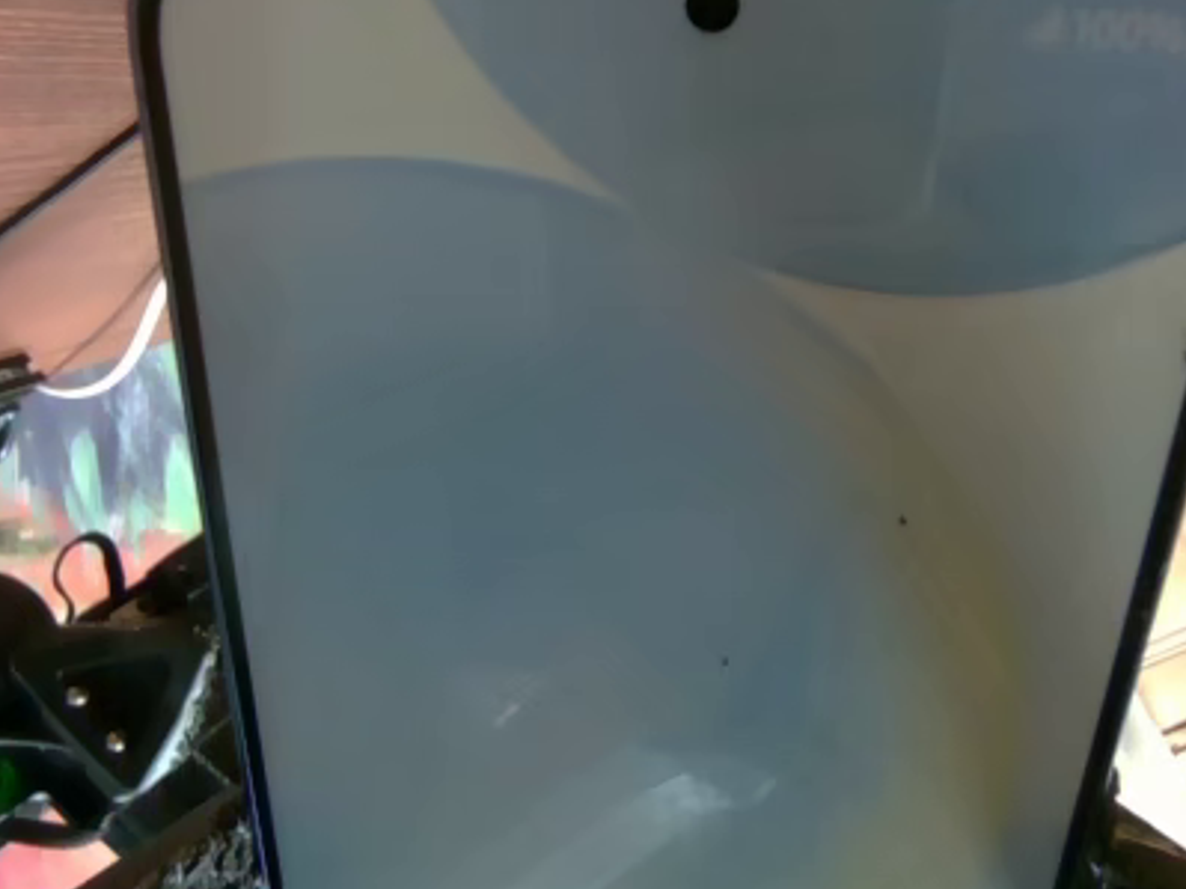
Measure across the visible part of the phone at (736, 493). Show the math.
Real size ≈ 7.5 cm
Opposite edges: (203, 493), (1184, 493)
Size in pixels = 1184 - 203 = 981 px
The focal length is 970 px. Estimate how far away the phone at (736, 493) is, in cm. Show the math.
Distance = focal length * real size / size in pixels = 970 * 7.5 / 981 = 7.4 cm
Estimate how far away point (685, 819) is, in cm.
8.5
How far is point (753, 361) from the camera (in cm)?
7.1
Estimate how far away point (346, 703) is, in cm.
8.1
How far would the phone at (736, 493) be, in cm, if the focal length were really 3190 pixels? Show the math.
Distance = focal length * real size / size in pixels = 3190 * 7.5 / 981 = 24.4 cm
